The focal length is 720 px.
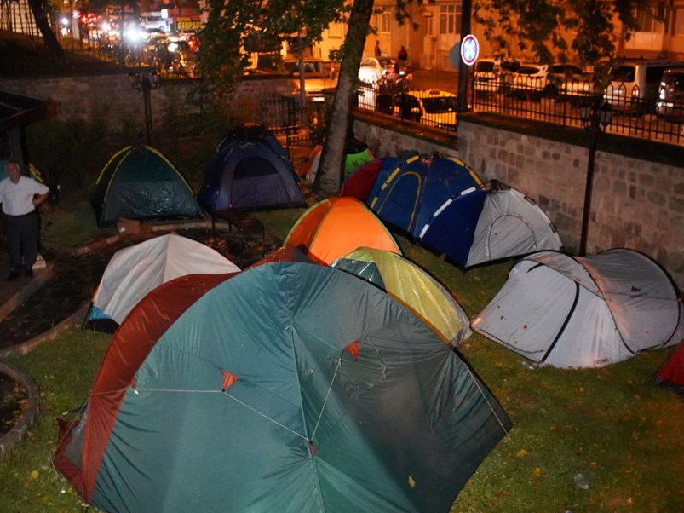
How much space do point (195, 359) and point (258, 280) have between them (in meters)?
0.78

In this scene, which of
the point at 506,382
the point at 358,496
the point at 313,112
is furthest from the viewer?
the point at 313,112

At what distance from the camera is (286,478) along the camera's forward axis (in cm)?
530

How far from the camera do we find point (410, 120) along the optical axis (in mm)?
15936

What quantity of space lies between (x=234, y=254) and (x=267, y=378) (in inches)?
253

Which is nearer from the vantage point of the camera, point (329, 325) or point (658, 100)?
point (329, 325)

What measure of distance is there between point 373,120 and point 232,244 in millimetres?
5804

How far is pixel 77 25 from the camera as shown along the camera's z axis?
39.9 meters

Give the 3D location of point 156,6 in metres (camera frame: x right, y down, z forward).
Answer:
(-12.31, -16.59, 48.14)

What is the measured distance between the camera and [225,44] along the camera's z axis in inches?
508

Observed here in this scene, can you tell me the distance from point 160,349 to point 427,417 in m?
2.26

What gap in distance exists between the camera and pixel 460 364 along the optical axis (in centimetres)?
648

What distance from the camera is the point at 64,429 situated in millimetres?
6623

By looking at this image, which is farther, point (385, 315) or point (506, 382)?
point (506, 382)

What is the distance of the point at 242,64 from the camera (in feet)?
42.5

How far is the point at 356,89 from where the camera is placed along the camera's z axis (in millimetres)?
14365

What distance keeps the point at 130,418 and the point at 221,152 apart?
9.13 m

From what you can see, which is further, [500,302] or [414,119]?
[414,119]

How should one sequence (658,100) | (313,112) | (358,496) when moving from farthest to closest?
(313,112), (658,100), (358,496)

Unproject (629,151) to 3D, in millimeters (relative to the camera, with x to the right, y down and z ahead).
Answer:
(4082, -1496, 10150)

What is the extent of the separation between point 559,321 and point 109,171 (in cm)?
889

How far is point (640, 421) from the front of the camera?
6910 mm

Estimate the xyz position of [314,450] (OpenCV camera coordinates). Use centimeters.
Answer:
(-20, 141, 528)
